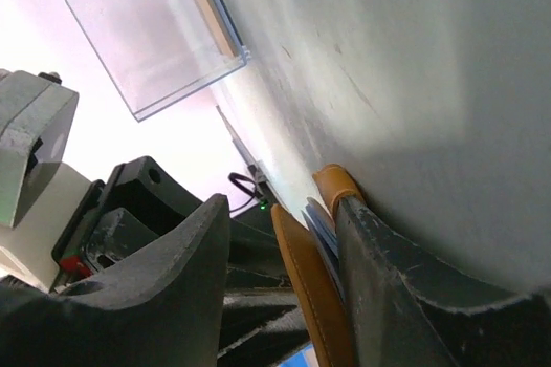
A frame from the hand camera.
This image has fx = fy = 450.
Give the distance from the end effector fingertips to the card holder at (312, 304). Tell me briefly. The separation between the fingertips and the card holder at (312, 304) measures 1.4 in.
